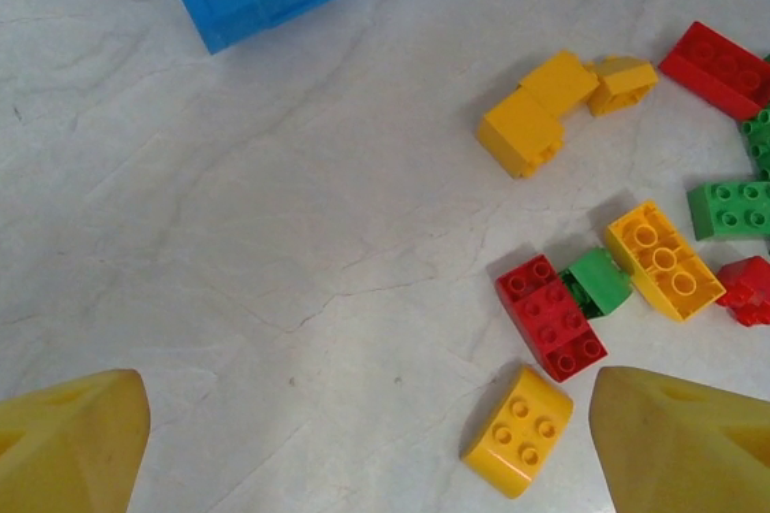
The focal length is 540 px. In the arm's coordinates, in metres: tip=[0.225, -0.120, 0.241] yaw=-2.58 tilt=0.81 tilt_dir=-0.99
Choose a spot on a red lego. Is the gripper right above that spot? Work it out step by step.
Red lego: pixel (736, 82)
Going straight down, the gripper lands at: (373, 395)
Offset right in the picture ≈ 0.230 m
Offset up in the picture ≈ 0.183 m
Picture right, in the arm's axes = (cos(yaw), sin(yaw)) = (cos(-2.58), sin(-2.58)) = (-0.846, -0.533)
Picture up, in the arm's axes = (-sin(yaw), cos(yaw)) = (0.533, -0.846)
Move = offset right · picture right + offset up · picture up = 0.230 · (-0.846, -0.533) + 0.183 · (0.533, -0.846) = (-0.097, -0.277) m
Goal = tip + move = (0.225, -0.120) + (-0.097, -0.277) = (0.128, -0.397) m
Distance to move = √((-0.097)² + (-0.277)²) = 0.293 m
Lined up (within 0.02 m)? 0.293 ≥ 0.02, so no
